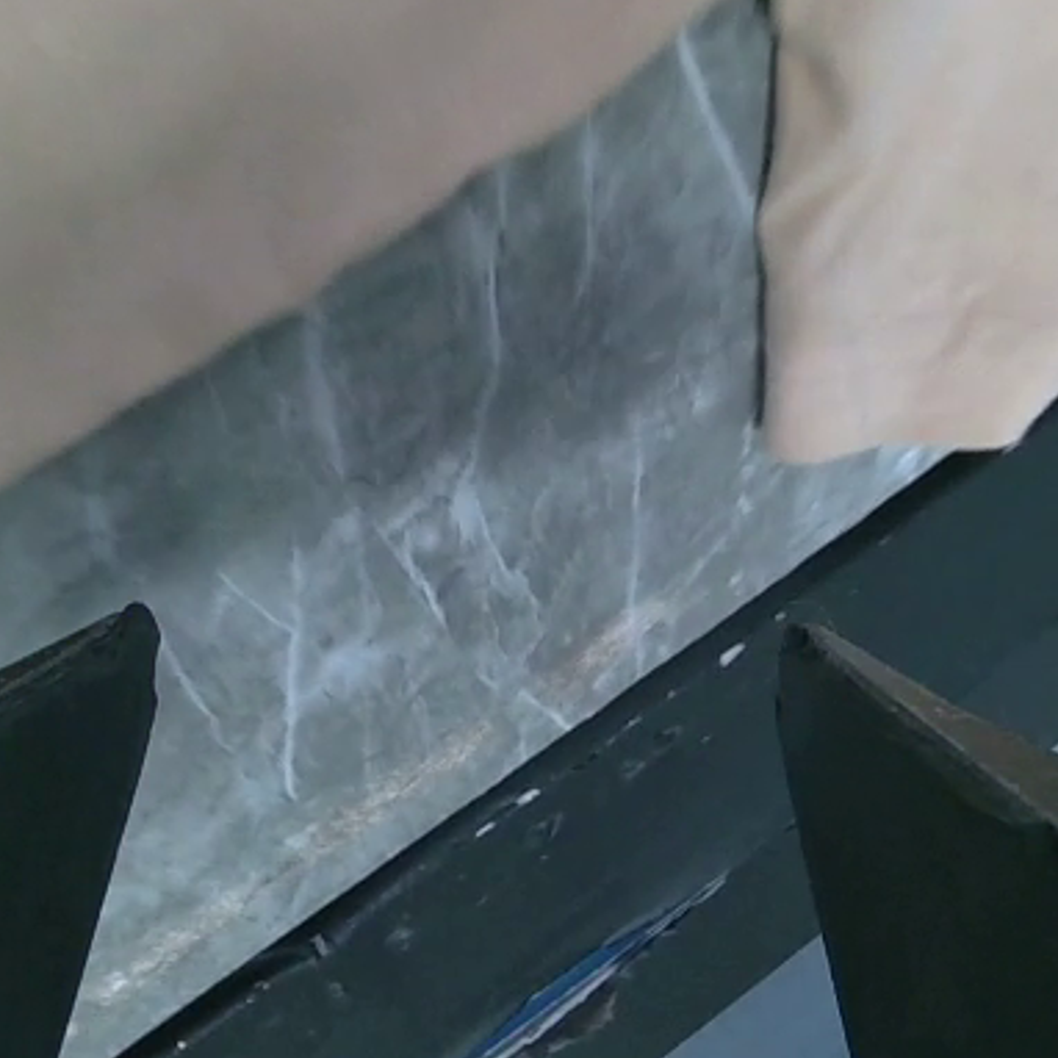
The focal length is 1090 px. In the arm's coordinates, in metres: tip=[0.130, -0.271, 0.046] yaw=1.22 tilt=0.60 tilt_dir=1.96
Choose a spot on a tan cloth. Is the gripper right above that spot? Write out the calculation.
Tan cloth: at (1, 126)
Where the gripper would land: (370, 527)
Gap right in the picture ≈ -0.043 m
Gap up in the picture ≈ 0.066 m
Picture right, in the arm's axes = (cos(yaw), sin(yaw)) = (cos(1.22), sin(1.22)) = (0.344, 0.939)
Picture up, in the arm's axes = (-sin(yaw), cos(yaw)) = (-0.939, 0.344)
Move = gap right × picture right + gap up × picture up = -0.043 × (0.344, 0.939) + 0.066 × (-0.939, 0.344) = (-0.077, -0.018) m
Goal = tip + move = (0.130, -0.271) + (-0.077, -0.018) = (0.053, -0.289) m
Length of the move = √((-0.077)² + (-0.018)²) = 0.079 m
Lined up (within 0.02 m)? 0.079 ≥ 0.02, so no
